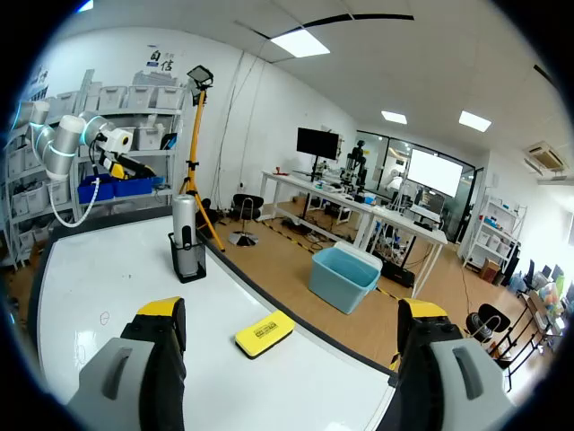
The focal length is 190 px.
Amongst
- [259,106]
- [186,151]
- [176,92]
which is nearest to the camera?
[176,92]

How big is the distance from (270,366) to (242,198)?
5.665 ft

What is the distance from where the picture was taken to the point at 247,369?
0.226 meters

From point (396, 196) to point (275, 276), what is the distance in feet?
6.756

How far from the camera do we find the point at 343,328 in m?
1.222

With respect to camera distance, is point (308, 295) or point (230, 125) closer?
point (308, 295)

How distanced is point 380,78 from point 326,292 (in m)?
3.201

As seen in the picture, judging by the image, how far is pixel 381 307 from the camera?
146.1cm

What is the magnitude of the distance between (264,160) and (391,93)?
9.000 feet

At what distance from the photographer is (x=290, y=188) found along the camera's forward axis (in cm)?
404.2

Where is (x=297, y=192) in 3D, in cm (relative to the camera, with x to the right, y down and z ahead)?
(12.5, -61.8, 426.2)

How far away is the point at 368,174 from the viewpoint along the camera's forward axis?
17.993 feet

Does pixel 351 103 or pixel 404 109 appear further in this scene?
pixel 351 103

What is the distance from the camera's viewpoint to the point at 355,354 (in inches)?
11.19

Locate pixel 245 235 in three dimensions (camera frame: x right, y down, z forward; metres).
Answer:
(-0.556, 0.189, 2.211)

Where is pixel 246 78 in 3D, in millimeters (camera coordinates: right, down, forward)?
(-710, -2197, 2282)

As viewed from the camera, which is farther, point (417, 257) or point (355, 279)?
point (417, 257)

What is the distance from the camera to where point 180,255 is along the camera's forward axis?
13.77 inches

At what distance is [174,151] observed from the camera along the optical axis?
60.93 inches

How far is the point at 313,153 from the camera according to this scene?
247.9 centimetres

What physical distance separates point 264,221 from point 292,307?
1714 mm

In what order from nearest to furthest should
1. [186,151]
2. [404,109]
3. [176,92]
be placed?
[176,92], [186,151], [404,109]

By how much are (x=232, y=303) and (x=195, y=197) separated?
5.645 feet
